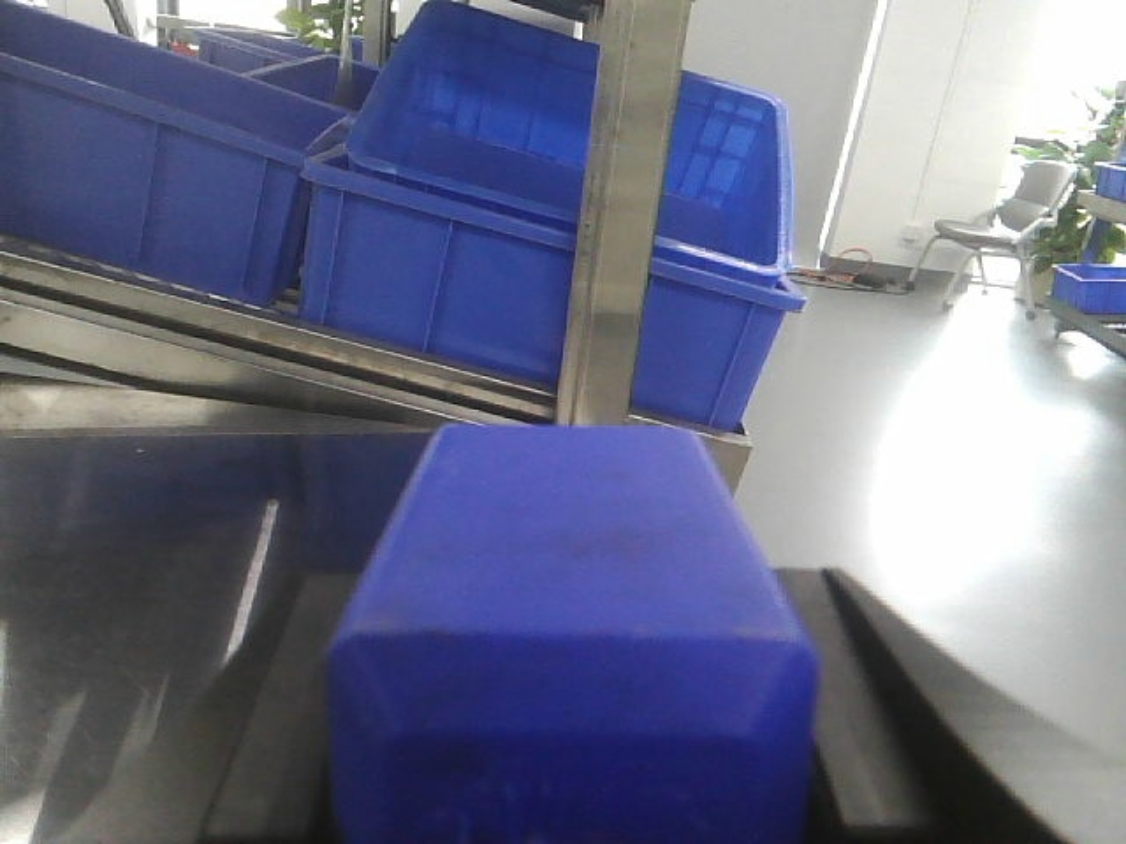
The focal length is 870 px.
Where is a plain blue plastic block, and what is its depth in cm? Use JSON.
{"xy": [572, 658], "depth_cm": 7.2}
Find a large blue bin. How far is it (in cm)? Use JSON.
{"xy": [479, 104], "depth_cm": 106.2}
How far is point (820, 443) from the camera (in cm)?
271.9
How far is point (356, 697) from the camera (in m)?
0.072
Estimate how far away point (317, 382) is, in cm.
79.7
